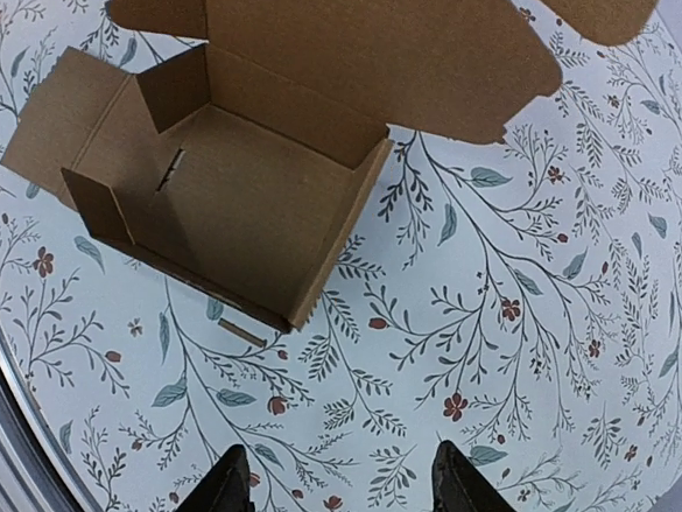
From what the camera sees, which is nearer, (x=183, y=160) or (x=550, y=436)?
(x=183, y=160)

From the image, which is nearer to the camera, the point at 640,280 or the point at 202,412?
the point at 202,412

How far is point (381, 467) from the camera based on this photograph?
0.24 m

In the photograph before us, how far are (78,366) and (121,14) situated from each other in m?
0.21

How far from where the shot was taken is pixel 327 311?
0.24 metres

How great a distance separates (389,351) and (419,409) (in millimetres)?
45

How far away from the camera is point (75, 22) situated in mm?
220

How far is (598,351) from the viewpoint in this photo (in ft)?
0.86

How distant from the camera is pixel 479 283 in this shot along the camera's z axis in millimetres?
250

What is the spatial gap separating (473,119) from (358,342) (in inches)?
5.76

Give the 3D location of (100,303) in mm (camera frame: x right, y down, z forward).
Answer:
(-151, 30, 218)

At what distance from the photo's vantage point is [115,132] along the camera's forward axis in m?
0.22

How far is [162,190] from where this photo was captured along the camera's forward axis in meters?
0.23

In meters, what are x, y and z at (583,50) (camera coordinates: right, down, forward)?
(0.215, -0.182, 0.275)

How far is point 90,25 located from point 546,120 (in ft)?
1.16

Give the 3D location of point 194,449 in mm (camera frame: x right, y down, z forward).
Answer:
(-93, 123, 221)

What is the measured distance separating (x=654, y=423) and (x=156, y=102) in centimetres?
47.2

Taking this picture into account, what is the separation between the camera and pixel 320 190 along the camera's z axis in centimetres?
23.6

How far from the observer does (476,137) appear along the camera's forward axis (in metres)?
0.16

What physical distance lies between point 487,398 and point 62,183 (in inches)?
12.66

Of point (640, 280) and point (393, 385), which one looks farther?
point (640, 280)
